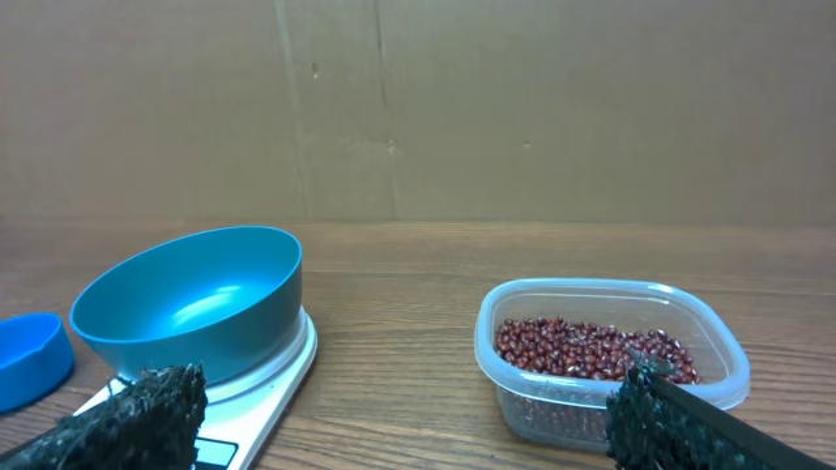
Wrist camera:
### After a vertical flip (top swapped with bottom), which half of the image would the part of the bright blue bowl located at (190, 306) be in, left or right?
left

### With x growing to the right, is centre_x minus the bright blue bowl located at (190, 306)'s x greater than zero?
yes

